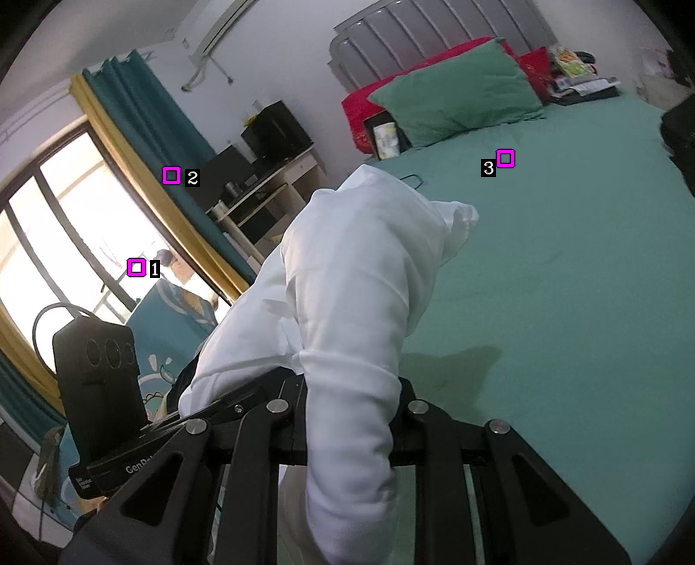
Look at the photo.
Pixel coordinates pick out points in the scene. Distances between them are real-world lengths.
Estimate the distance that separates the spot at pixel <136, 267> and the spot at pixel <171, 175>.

1.781 m

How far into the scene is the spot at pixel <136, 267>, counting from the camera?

I'd say 2.349 m.

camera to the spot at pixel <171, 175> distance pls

Roughly 1.255 m.

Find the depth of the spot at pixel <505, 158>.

It's about 0.546 m away.

